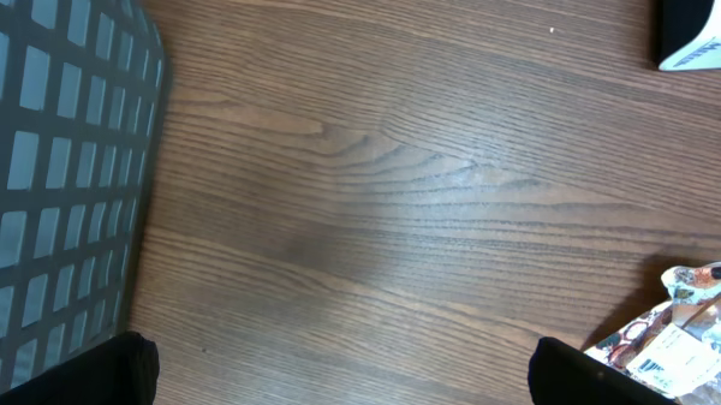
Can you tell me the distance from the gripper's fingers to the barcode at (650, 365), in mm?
330
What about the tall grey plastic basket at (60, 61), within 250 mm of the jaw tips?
yes
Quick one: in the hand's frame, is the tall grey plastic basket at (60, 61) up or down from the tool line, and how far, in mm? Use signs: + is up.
58
